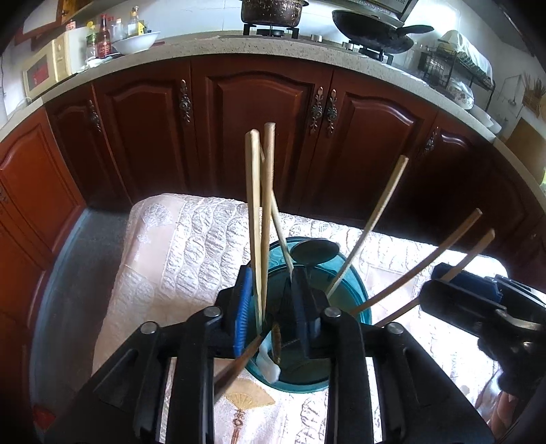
**Give the depth of the teal cup relative to the camera. Answer in inches.**
6.6 in

**width of the dark round spoon? Answer in inches.**
1.3 in

**Say the depth of the fan motif. Answer in inches.**
7.2 in

